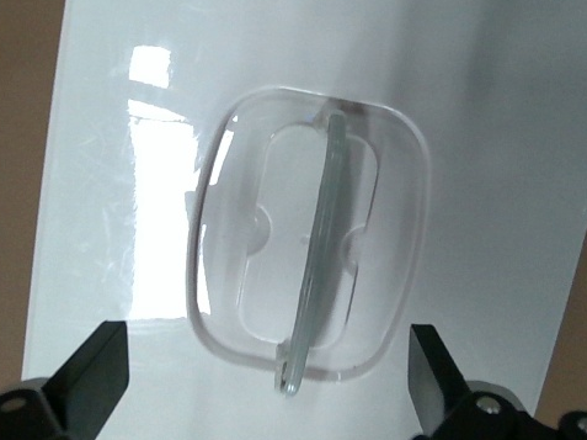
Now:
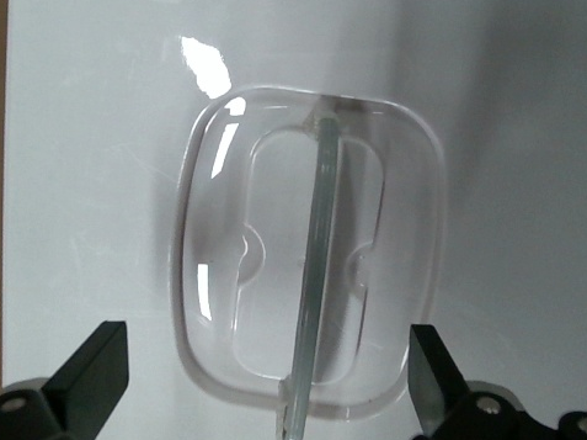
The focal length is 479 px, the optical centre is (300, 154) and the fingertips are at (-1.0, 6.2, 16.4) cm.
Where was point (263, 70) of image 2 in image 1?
[282, 74]
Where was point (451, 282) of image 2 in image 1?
[428, 270]
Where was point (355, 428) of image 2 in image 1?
[341, 390]
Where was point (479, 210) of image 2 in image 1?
[456, 205]
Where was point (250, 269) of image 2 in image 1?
[258, 243]
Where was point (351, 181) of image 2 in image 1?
[350, 171]
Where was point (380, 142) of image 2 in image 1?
[377, 140]
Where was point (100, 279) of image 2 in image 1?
[125, 247]
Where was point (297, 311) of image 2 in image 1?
[299, 284]
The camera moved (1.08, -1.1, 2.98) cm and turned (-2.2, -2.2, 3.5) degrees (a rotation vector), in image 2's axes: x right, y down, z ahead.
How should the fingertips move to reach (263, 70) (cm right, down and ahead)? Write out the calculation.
In image 1: (282, 74)
Lens distortion: small
Without the rotation = (282, 74) rotated by (2.2, 2.2, -3.5) degrees = (295, 56)
Parallax in x = 295 − 263 = 32 px
Pixels from centre = 295 − 300 = -5 px
Depth = (focal length × move right − pixels from centre × move ahead) / parallax = (479 × 1.08 − (-5) × 2.98) / 32 = (517.32 − (-14.9)) / 32 = 532.22 / 32 = 16.6 cm
Right of the camera = (x − centre x) × depth / focal length = (263 − 300) × 16.6 / 479 = -1.3 cm
Down from the camera = (y − centre y) × depth / focal length = (70 − 154) × 16.6 / 479 = -2.9 cm
Offset = (right, down, depth) − fingertips = (-1.3, -2.9, 16.6) − (-1.0, 6.2, 16.4) = (-0.3, -9.1, 0.2) cm
Between the fingers? no
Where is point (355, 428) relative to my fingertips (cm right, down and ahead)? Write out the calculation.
In image 1: (341, 390)
Lens distortion: small
Without the rotation = (341, 390) rotated by (2.2, 2.2, -3.5) degrees = (372, 365)
Parallax in y = 365 − 428 = -63 px
Pixels from centre = 365 − 154 = 211 px
Depth = (focal length × move down − pixels from centre × move ahead) / parallax = (479 × (-1.1) − 211 × 2.98) / (-63) = (-526.9 − 628.78) / (-63) = -1155.68 / (-63) = 18.3 cm
Right of the camera = (x − centre x) × depth / focal length = (355 − 300) × 18.3 / 479 = 2.1 cm
Down from the camera = (y − centre y) × depth / focal length = (428 − 154) × 18.3 / 479 = 10.5 cm
Offset = (right, down, depth) − fingertips = (2.1, 10.5, 18.3) − (-1.0, 6.2, 16.4) = (3.1, 4.3, 1.9) cm
Between the fingers? no
